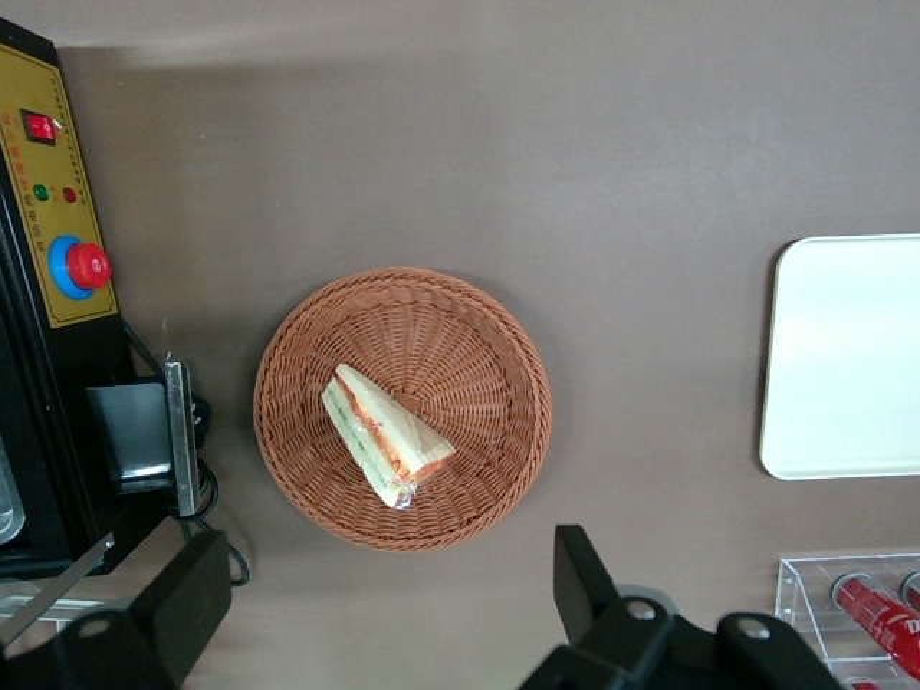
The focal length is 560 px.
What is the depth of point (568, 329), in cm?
58.7
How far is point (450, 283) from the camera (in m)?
0.523
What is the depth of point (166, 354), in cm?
58.9
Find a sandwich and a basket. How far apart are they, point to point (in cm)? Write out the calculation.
Sandwich: at (383, 436), depth: about 51.3 cm
Basket: at (482, 324), depth: about 55.4 cm
Gap across the image: about 14.0 cm
Depth gap = 55.4 - 51.3 = 4.1 cm
Straight-line distance = sqrt(gap across the image^2 + depth gap^2) = sqrt(14.0^2 + 4.1^2) = 14.6 cm
